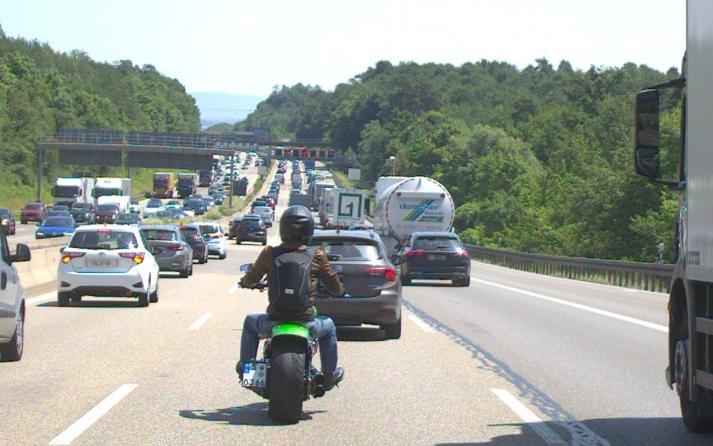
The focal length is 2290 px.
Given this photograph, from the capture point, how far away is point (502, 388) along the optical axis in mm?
22051

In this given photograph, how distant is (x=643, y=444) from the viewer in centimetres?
1648

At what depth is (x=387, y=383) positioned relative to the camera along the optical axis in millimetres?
22512

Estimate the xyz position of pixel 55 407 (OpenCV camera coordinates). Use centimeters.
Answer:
(-249, 151, 1892)

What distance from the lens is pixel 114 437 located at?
16.4m

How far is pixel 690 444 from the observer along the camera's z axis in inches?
648

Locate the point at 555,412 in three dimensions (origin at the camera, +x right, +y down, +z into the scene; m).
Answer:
(1.70, 1.60, 19.49)

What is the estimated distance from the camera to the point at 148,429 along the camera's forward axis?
55.9 ft

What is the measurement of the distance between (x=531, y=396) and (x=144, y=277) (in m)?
20.6

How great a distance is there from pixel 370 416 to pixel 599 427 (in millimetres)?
1943

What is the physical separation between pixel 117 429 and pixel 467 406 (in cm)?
397

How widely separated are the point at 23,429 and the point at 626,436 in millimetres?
4482

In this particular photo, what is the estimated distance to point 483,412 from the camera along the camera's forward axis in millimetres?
19124

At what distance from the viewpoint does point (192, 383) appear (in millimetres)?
21912

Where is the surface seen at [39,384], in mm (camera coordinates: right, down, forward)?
(-2972, 1504, 21462)

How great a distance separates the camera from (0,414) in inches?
715

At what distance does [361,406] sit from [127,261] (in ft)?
71.7

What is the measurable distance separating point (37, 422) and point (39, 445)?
1.88m
